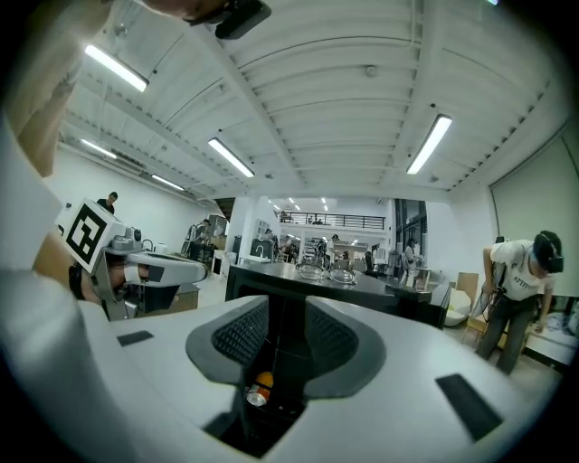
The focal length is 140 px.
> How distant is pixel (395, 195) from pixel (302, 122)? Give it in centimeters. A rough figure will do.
266 cm
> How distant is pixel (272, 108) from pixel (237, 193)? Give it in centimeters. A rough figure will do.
326 cm
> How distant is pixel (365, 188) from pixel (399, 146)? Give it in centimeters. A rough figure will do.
149 cm
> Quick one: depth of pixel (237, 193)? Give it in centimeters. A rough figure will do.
438 cm
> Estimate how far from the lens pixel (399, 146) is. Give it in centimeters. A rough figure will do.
157 cm
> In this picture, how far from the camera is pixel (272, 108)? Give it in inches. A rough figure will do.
60 in
